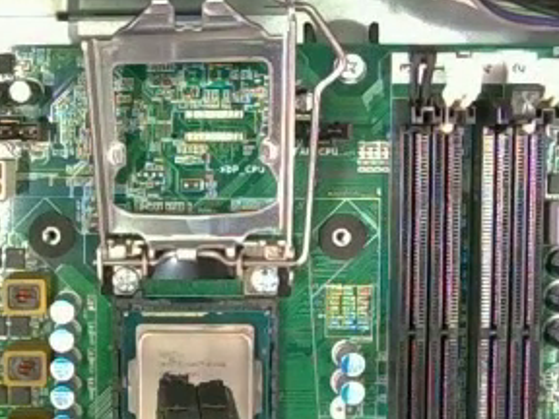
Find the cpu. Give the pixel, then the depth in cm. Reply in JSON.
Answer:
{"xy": [202, 348], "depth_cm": 19.6}

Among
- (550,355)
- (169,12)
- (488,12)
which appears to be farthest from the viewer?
(550,355)

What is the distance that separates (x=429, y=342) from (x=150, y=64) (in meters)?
0.10

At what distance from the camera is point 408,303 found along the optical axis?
0.662 ft

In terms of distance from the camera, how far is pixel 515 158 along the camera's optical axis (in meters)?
0.20

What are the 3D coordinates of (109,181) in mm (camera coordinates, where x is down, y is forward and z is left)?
(-7, 188, 42)

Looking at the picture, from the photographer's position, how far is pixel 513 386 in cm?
20.6

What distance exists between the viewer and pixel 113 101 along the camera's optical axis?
176 mm

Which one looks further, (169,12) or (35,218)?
(35,218)

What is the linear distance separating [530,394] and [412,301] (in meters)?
0.04

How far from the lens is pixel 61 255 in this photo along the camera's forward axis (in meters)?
0.20

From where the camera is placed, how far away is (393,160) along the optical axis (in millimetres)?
202

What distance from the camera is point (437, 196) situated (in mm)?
200

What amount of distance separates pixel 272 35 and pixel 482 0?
5.5 cm

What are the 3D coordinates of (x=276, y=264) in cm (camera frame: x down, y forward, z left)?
(1.4, 19.9, 0.1)

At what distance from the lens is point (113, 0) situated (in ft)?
0.58

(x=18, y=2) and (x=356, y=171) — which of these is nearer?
(x=18, y=2)

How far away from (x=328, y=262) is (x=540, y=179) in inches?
2.21
